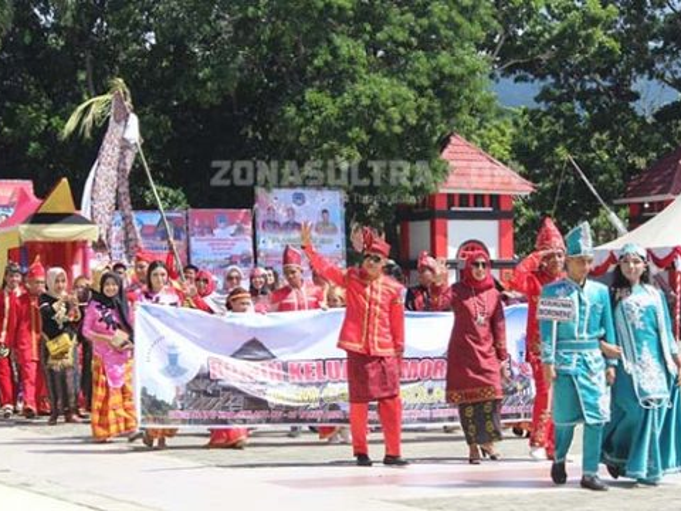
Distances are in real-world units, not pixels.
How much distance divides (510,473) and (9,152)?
3735 cm

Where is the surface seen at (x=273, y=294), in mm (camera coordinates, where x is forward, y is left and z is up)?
(17328, 659, -381)

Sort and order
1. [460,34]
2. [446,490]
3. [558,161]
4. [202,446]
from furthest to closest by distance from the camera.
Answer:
[558,161] → [460,34] → [202,446] → [446,490]

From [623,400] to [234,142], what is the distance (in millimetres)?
38405

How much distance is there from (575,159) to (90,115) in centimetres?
3613

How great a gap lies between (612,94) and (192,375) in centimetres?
4265

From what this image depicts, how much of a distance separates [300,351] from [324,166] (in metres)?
29.1

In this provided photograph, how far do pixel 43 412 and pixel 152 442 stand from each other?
439cm

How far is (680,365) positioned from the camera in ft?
39.7

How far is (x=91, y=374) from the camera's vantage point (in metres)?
18.3

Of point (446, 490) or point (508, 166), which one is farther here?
point (508, 166)

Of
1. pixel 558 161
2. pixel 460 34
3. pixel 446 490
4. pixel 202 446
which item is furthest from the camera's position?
pixel 558 161

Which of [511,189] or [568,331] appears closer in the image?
[568,331]

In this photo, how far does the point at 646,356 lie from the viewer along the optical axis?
1198 centimetres

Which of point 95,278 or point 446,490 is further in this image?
point 95,278

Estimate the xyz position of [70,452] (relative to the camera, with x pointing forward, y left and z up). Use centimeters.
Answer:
(1547, 236, -171)

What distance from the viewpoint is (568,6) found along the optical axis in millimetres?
53031

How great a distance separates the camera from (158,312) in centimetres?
1597

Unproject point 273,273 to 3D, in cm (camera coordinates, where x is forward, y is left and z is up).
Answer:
(2008, 76, -20)

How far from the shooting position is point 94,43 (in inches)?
1939

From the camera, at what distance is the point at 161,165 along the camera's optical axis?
49687 mm

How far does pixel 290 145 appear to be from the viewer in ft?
150

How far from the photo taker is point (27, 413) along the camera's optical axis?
65.2 feet
